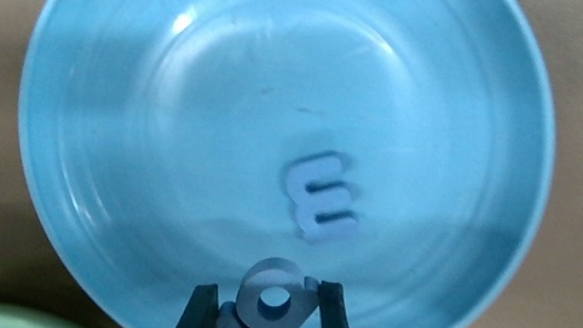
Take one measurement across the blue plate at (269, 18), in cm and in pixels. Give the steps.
Real span: about 19.5 cm
Opposite edges: (22, 86), (553, 127)
Apparent span = sqrt((553 - 22)^2 + (127 - 86)^2) = 533 px
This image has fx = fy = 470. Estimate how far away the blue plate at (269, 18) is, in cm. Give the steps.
Depth = focal length * real span / apparent span = 470 * 19.5 / 533 = 17.2 cm
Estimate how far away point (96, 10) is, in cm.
17.9
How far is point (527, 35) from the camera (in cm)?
15.3
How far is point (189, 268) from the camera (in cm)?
21.0
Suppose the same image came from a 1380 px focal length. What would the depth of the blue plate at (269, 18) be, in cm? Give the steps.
Depth = focal length * real span / apparent span = 1380 * 19.5 / 533 = 50.5 cm
